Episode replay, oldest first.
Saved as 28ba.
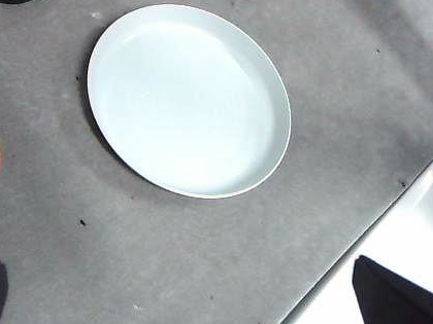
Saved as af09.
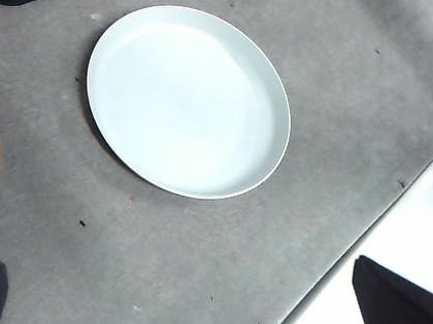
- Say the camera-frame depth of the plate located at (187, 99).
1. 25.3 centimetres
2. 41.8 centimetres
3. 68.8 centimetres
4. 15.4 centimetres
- 2.
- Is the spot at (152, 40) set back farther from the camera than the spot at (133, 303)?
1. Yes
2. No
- 1.
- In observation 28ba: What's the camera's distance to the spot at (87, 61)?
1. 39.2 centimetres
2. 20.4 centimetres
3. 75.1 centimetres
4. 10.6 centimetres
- 1.
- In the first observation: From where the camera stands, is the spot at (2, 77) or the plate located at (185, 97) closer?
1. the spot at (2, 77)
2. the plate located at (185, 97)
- 1.
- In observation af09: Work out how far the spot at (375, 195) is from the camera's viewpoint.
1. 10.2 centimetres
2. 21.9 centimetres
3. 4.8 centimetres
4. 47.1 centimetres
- 4.
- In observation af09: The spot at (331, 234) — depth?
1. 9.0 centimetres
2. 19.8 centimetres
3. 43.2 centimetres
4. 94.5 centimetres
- 3.
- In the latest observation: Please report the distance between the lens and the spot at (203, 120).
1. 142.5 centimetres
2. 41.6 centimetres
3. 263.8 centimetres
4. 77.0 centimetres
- 2.
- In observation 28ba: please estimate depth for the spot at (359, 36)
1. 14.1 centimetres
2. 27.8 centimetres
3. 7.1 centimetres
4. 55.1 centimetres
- 4.
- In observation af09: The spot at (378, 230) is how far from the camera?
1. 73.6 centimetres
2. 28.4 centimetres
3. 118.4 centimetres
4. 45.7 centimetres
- 4.
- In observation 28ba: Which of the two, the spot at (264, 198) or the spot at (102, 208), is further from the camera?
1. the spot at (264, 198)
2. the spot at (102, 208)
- 1.
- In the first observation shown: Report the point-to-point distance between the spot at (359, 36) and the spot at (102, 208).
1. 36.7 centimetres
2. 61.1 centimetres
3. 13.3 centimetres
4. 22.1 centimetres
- 1.
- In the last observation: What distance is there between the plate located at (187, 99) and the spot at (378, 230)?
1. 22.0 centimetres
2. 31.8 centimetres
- 1.
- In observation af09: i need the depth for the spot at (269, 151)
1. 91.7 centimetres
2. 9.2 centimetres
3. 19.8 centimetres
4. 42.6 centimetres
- 4.
